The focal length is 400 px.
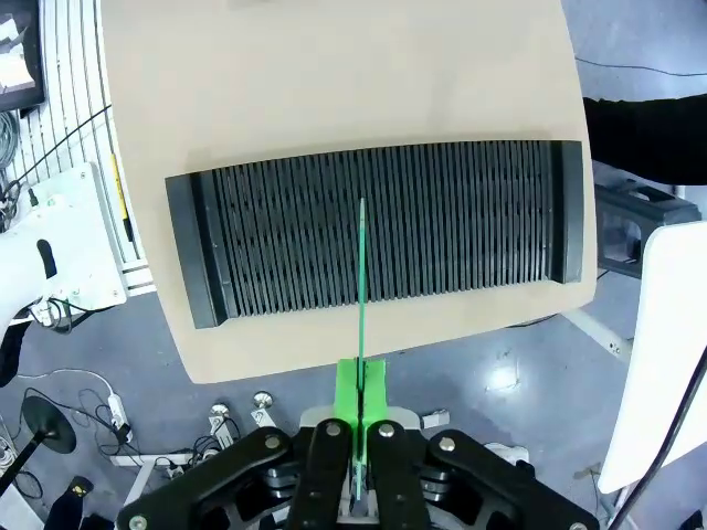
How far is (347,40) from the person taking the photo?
39.8 cm

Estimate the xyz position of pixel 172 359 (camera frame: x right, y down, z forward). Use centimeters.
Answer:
(-74.0, 34.3, 147.4)

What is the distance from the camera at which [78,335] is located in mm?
1423

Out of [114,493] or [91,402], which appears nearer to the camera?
[91,402]

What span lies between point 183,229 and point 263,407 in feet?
4.048

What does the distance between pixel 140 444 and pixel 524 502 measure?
6.550ft

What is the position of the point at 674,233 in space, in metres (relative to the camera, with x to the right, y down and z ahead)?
(0.530, -0.070, 0.496)

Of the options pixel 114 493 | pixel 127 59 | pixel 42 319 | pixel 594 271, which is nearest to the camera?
pixel 127 59

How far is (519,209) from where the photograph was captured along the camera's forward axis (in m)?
0.443

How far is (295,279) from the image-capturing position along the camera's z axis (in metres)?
0.451

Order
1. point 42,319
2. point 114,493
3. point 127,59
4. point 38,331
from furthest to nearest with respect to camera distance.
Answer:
point 114,493 > point 38,331 > point 42,319 > point 127,59

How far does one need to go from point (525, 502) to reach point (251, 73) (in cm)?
46.3

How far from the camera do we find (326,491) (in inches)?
3.23

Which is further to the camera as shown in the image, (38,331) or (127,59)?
(38,331)

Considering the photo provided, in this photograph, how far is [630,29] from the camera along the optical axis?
116.9cm

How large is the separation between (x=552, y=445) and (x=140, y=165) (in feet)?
6.975

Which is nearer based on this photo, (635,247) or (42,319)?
(42,319)

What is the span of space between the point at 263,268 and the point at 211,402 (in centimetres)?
131.2

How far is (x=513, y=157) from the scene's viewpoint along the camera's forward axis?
0.426 m

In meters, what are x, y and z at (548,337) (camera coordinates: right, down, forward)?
(0.847, 0.268, 1.562)

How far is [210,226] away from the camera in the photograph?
0.424m

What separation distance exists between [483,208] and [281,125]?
25.3 cm

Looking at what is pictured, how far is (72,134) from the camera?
0.515 meters
